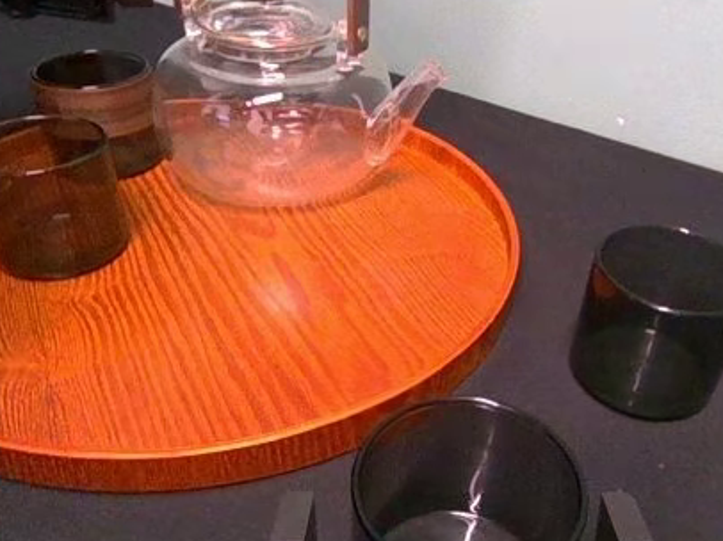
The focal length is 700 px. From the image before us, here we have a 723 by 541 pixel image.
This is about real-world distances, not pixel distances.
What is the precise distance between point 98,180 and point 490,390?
8.41 inches

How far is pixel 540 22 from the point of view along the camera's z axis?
1.789 feet

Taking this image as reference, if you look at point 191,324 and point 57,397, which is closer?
point 57,397

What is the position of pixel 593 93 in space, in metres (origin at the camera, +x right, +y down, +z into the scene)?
(0.183, -0.140, 0.542)

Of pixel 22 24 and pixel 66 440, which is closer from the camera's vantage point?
pixel 66 440

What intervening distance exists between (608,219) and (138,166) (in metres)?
0.294

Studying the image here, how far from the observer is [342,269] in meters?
0.374

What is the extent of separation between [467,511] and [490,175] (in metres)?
0.285

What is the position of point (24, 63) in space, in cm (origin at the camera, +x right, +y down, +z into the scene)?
(-28.6, -17.6, 63.5)

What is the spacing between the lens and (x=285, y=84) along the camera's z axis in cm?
39.0

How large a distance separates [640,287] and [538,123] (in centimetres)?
26.7

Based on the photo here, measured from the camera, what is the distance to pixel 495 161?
1.638 feet

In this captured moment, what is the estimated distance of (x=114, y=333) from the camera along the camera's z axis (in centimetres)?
33.1

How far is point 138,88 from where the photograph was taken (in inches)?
16.81

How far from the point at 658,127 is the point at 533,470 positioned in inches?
15.23

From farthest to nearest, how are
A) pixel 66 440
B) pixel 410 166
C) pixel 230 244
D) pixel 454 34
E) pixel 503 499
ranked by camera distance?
pixel 454 34 → pixel 410 166 → pixel 230 244 → pixel 66 440 → pixel 503 499

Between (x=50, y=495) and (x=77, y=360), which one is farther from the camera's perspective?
(x=77, y=360)

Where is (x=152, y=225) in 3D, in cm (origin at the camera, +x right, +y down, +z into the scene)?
(-11.7, -2.5, 41.1)

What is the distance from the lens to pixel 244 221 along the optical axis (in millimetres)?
413

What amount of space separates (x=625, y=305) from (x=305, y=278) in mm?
166

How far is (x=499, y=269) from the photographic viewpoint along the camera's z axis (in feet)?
1.225

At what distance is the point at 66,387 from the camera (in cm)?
30.1

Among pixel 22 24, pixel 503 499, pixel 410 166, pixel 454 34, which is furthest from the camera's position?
pixel 22 24
